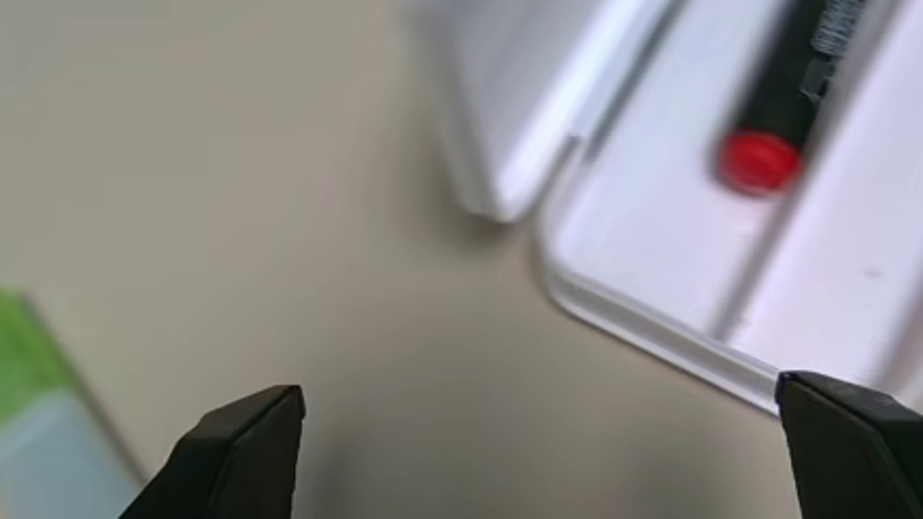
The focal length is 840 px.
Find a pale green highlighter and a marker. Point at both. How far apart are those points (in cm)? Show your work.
Pale green highlighter: at (5, 386), depth ≈ 19.1 cm
Marker: at (770, 130), depth ≈ 18.0 cm
Difference in the image plane ≈ 18.1 cm
Depth difference = 19.1 - 18.0 = 1.1 cm
Total distance = √(difference in the image plane² + depth difference²) = √(18.1² + 1.1²) = 18.1 cm
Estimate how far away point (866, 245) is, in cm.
18.4
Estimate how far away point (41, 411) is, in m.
0.188
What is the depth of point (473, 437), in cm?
18.5
